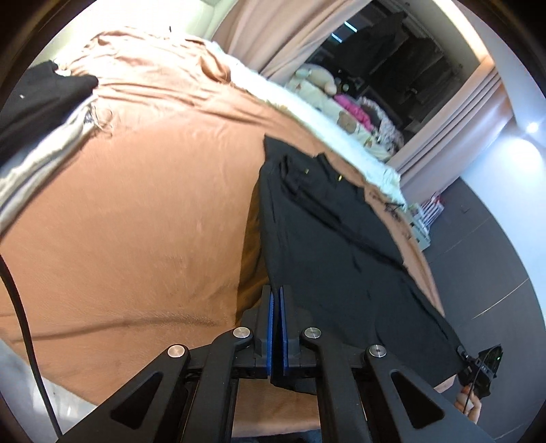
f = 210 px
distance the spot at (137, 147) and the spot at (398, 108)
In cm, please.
Somewhere around 242.1 cm.
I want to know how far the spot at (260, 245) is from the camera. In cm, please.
Roughly 30.1 cm.
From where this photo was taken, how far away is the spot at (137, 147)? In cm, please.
I'd estimate 27.9 cm.
